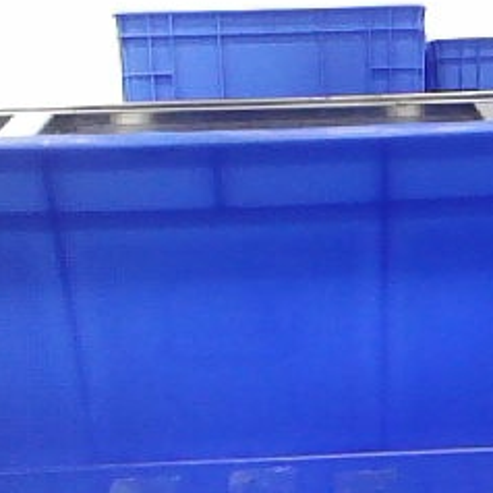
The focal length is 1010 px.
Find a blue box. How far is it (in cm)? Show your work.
Pixel: (363, 48)
Edges: (124, 57), (424, 49)
Apparent span = √((424 - 124)² + (57 - 49)²) = 300 px
Physical span ≈ 34.9 cm
Depth = focal length × physical span / apparent span = 1010 × 34.9 / 300 = 117.5 cm
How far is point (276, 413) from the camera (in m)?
0.452
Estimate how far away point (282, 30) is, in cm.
117.9
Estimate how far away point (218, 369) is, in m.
0.441
